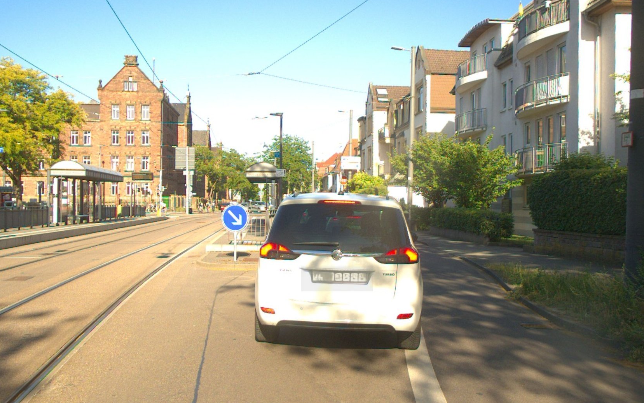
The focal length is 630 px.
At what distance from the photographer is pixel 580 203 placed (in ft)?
53.8

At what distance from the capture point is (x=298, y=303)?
6225 millimetres

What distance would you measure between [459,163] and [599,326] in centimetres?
2201

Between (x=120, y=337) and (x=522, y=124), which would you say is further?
(x=522, y=124)

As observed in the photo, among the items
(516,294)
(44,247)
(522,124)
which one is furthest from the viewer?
(522,124)

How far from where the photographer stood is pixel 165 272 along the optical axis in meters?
13.6

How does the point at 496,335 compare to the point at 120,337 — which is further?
the point at 496,335

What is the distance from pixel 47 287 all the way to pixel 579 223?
1306cm

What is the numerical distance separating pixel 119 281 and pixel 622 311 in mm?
8741

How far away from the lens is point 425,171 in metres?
35.0

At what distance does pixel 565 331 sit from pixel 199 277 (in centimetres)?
724

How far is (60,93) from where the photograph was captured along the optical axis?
180ft

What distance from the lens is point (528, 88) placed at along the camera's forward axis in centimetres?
2801

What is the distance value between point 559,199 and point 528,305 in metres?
8.01

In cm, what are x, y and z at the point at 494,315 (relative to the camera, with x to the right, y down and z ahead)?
(253, 159, 926)

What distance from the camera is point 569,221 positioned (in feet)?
56.6

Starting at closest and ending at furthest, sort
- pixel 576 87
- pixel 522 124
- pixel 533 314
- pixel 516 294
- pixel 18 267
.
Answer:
pixel 533 314 → pixel 516 294 → pixel 18 267 → pixel 576 87 → pixel 522 124

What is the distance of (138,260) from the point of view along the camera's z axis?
54.2 ft

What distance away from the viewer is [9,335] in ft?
24.0

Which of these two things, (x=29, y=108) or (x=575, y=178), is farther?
(x=29, y=108)

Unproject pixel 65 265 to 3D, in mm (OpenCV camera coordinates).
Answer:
(-6169, 1474, 14971)

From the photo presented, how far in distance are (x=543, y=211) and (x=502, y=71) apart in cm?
1773

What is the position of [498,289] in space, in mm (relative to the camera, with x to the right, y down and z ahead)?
(3388, 1607, 12102)
